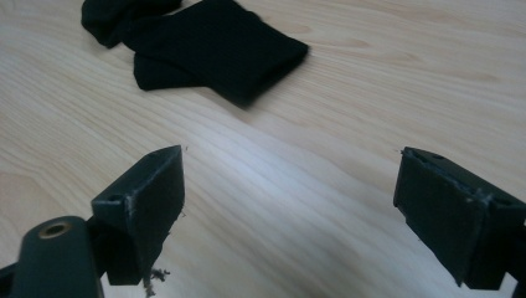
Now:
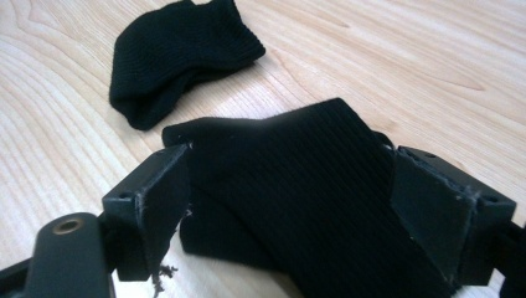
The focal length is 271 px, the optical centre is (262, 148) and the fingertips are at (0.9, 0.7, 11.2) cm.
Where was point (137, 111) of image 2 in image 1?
[102, 32]
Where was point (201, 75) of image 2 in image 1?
[143, 10]
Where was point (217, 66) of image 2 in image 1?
[154, 0]
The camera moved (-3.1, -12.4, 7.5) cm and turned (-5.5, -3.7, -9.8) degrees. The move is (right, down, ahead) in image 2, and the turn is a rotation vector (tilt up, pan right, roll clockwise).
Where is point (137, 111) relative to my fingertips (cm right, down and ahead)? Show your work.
In image 1: (102, 32)
Lens distortion: small
With the camera's turn undone = (102, 32) rotated by (5.5, 3.7, 9.8) degrees = (142, -21)
Shift in y = -21 - 111 = -132 px
Pixels from centre = -21 - 148 = -169 px
Depth = (focal length * move down - pixels from centre * move ahead) / shift = (271 * (-12.4) - (-169) * 7.5) / (-132) = (-3360.4 - (-1267.5)) / (-132) = -2092.9 / (-132) = 15.9 cm
Right of the camera = (x - centre x) * depth / focal length = (137 - 262) * 15.9 / 271 = -7.3 cm
Down from the camera = (y - centre y) * depth / focal length = (111 - 148) * 15.9 / 271 = -2.2 cm
Offset = (right, down, depth) - fingertips = (-7.3, -2.2, 15.9) - (0.9, 0.7, 11.2) = (-8.2, -2.9, 4.7) cm
Is that point where the fingertips would close? no
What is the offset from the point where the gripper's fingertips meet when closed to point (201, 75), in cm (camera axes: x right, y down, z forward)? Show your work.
In image 1: (143, 10)
Lens distortion: small
With the camera's turn undone = (143, 10) rotated by (5.5, 3.7, 9.8) degrees = (185, -39)
Shift in y = -39 - 75 = -114 px
Pixels from centre = -39 - 148 = -187 px
Depth = (focal length * move down - pixels from centre * move ahead) / shift = (271 * (-12.4) - (-187) * 7.5) / (-114) = (-3360.4 - (-1402.5)) / (-114) = -1957.9 / (-114) = 17.2 cm
Right of the camera = (x - centre x) * depth / focal length = (201 - 262) * 17.2 / 271 = -3.9 cm
Down from the camera = (y - centre y) * depth / focal length = (75 - 148) * 17.2 / 271 = -4.6 cm
Offset = (right, down, depth) - fingertips = (-3.9, -4.6, 17.2) - (0.9, 0.7, 11.2) = (-4.8, -5.3, 6.0) cm
Is that point where the fingertips would close? no
